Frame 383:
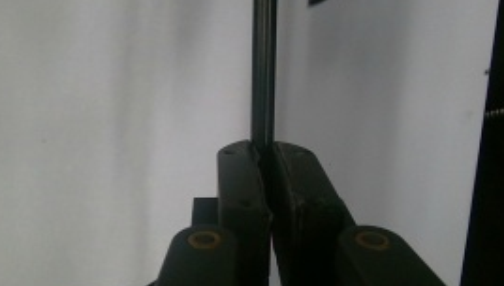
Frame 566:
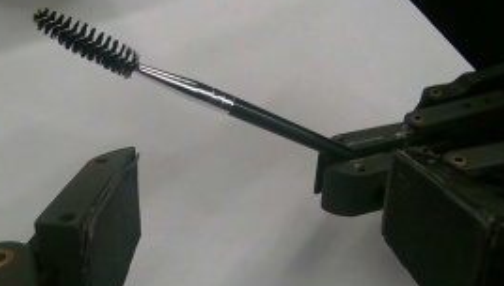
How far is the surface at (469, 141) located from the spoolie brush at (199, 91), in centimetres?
Measured in 3D, the distance from the surface at (469, 141) to the spoolie brush at (199, 91) is 12.3 centimeters.
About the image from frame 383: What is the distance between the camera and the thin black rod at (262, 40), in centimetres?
The z-distance from the camera to the thin black rod at (262, 40) is 10.0 centimeters.
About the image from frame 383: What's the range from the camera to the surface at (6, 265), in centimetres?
Relative to the camera, the surface at (6, 265) sits at a depth of 16.5 centimeters.
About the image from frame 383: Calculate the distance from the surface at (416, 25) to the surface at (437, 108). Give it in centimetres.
The 3D distance between the surface at (416, 25) and the surface at (437, 108) comes to 3.7 centimeters.
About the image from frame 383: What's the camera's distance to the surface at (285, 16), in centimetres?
The surface at (285, 16) sits 17.6 centimeters from the camera.
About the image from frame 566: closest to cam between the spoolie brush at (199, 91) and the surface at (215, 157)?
Between the surface at (215, 157) and the spoolie brush at (199, 91), the nearer to the camera turns out to be the spoolie brush at (199, 91).
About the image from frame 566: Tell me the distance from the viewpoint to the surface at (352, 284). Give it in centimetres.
Along the camera's viewing axis, the surface at (352, 284) is 22.4 centimeters out.
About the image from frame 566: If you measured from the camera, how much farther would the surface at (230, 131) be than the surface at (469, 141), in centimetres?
How much farther the surface at (230, 131) is than the surface at (469, 141) from the camera: 5.2 centimeters.
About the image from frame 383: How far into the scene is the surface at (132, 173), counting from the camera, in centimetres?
The surface at (132, 173) is at a depth of 17.1 centimeters.
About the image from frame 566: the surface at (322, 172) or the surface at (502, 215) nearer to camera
From the camera's viewpoint, the closer of the surface at (322, 172) and the surface at (502, 215) is the surface at (502, 215).
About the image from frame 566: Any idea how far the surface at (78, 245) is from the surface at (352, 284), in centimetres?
A string stretched from the surface at (78, 245) to the surface at (352, 284) would measure 18.8 centimeters.
